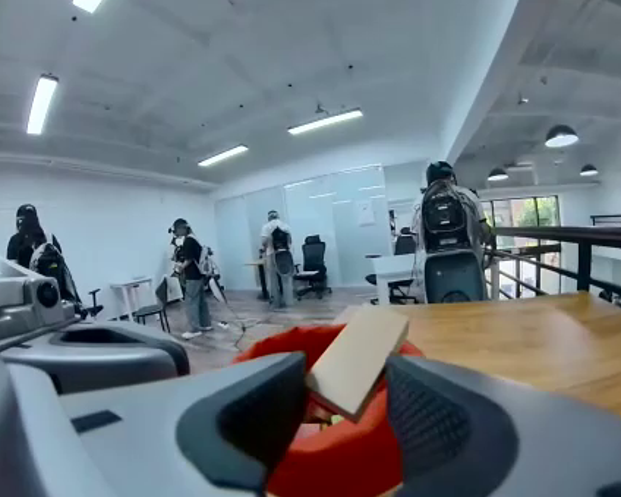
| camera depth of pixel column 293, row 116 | 3.84 metres |
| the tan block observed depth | 0.10 metres |
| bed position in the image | not in this picture |
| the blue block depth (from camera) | no blue block visible |
